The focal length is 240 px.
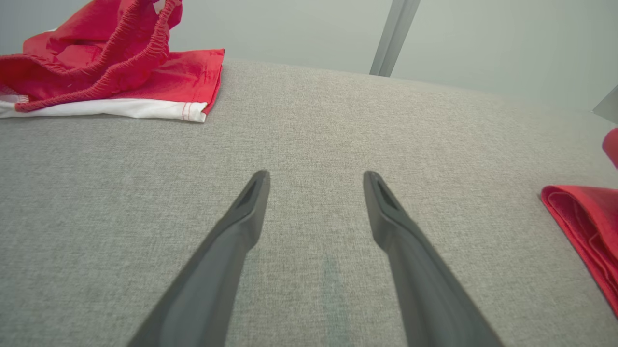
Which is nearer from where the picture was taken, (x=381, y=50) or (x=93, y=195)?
(x=93, y=195)

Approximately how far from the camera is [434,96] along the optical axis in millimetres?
343

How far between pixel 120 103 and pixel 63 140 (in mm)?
52

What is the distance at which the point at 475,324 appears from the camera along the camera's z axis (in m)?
0.05

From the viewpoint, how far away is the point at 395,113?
276 millimetres

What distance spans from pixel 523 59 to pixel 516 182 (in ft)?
2.55

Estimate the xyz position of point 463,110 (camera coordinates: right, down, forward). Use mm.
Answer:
(213, -76, 317)

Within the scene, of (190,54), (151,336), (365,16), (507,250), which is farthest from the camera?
(365,16)

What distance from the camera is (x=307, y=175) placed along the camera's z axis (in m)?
0.18

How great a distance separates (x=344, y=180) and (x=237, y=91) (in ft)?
0.53

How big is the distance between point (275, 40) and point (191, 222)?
0.58 metres

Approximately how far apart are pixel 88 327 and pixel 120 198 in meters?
0.07

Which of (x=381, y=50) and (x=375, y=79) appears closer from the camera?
(x=375, y=79)

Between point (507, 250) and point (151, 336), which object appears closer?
point (151, 336)

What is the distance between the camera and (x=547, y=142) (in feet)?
0.94

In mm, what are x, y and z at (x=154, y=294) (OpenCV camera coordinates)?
(-79, 67, 118)

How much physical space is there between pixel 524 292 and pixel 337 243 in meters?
0.13

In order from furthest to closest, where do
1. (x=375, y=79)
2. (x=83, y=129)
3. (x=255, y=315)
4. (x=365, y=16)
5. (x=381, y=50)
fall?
(x=381, y=50) > (x=365, y=16) > (x=375, y=79) > (x=83, y=129) > (x=255, y=315)

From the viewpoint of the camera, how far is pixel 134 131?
19.5 centimetres

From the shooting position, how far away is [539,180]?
22.6 centimetres

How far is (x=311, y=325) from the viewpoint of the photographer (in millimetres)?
120

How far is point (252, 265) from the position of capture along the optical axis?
0.442 feet

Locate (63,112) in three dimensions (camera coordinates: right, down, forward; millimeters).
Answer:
(-215, -47, 196)
